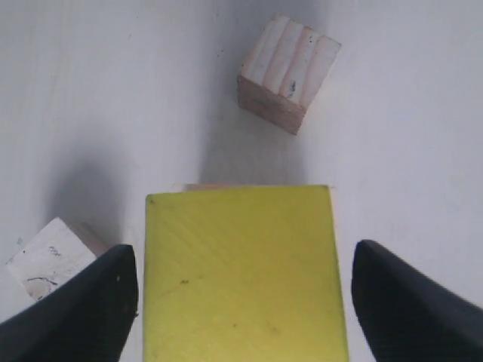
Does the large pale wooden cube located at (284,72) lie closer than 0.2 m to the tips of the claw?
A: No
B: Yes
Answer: B
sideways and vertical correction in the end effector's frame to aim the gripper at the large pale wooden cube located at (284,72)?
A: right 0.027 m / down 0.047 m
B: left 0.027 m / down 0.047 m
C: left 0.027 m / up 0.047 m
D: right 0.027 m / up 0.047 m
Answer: D
